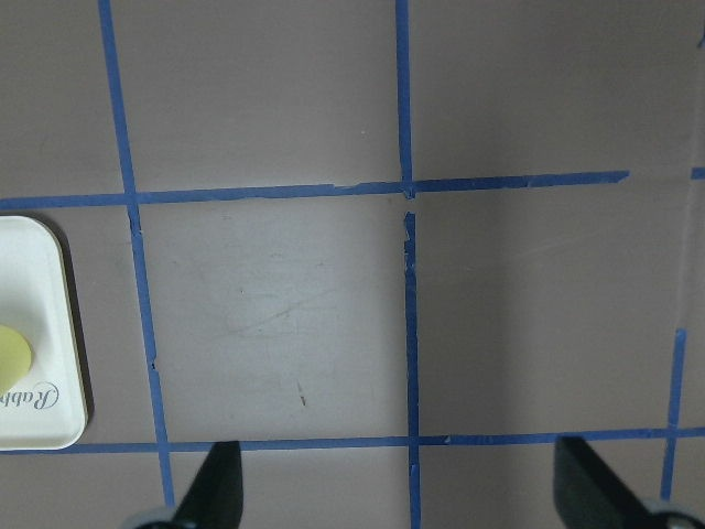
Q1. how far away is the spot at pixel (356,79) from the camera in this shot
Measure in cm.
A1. 41.9

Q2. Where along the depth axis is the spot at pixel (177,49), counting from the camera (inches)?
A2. 16.4

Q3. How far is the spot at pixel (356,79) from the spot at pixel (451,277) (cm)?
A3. 18.6

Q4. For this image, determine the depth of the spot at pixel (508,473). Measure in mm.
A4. 493

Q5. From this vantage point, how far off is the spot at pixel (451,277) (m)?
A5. 0.453

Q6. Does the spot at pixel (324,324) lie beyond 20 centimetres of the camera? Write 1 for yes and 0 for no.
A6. 1

